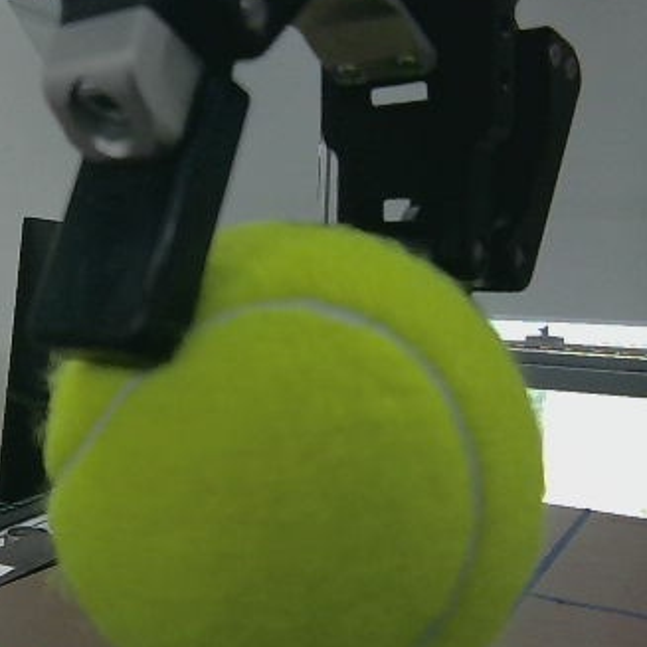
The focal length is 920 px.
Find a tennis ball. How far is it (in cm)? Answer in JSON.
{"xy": [295, 511], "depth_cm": 10.1}
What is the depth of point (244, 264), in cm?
11.4
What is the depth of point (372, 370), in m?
0.10
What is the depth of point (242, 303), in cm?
11.0
